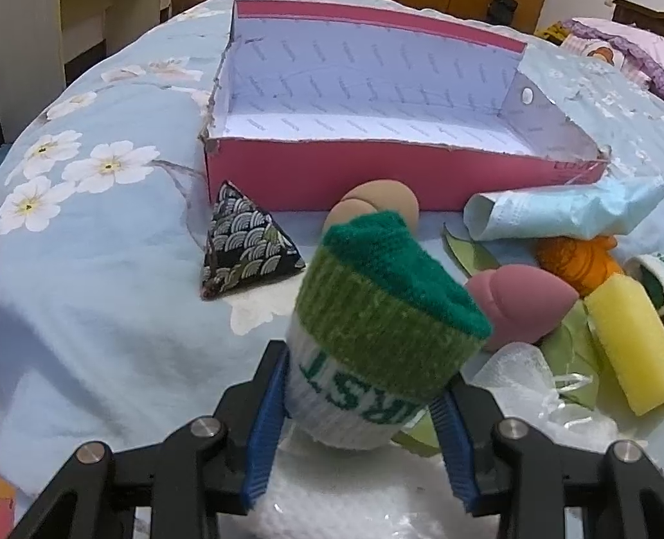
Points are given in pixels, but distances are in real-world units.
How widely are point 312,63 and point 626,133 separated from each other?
577 mm

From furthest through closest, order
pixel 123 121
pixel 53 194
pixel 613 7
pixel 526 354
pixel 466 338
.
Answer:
pixel 613 7 → pixel 123 121 → pixel 53 194 → pixel 526 354 → pixel 466 338

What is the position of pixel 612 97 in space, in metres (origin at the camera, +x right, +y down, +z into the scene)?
(0.748, -0.455, 0.783)

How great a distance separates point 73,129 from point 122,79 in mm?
100

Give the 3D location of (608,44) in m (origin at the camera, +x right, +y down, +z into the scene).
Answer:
(1.128, -0.918, 1.120)

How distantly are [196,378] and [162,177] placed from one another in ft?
0.443

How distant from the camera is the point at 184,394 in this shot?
0.461ft

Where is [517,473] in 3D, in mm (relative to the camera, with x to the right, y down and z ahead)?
(35, 40, 62)

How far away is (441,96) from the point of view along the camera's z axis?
34.9 centimetres

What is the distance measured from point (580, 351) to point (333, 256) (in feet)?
0.467

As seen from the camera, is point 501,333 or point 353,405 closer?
point 353,405

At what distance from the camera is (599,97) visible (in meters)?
0.747

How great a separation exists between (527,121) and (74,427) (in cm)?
41.0

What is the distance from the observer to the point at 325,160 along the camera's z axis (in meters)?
0.198

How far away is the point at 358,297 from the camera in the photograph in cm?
8.2

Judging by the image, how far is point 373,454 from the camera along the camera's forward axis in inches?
4.45

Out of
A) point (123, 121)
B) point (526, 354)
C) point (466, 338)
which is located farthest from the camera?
point (123, 121)

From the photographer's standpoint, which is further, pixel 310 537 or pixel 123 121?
pixel 123 121

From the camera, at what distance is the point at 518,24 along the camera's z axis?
2.513 m

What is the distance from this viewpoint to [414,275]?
0.081 metres

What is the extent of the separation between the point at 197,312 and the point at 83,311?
0.055 metres

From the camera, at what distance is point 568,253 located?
7.54 inches

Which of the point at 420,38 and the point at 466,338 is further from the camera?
the point at 420,38
